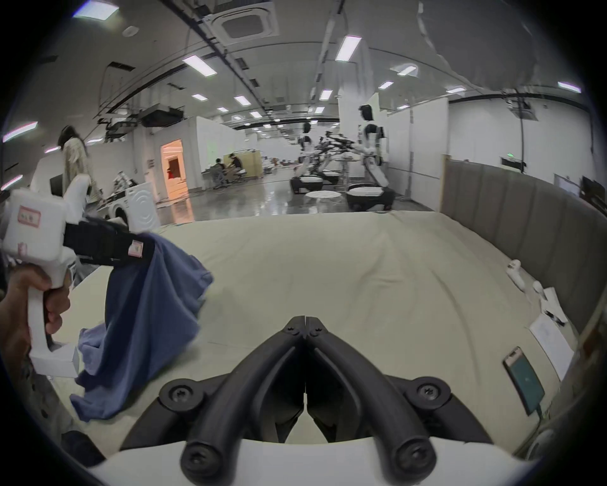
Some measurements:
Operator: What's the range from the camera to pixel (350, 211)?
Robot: 102.4 inches
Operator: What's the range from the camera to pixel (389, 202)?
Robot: 91.7 inches
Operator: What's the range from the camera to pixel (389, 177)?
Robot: 146.1 inches
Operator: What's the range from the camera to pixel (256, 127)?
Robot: 256.2 inches
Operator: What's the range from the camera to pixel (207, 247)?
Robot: 26.3 inches
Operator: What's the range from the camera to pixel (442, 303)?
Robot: 12.8 inches
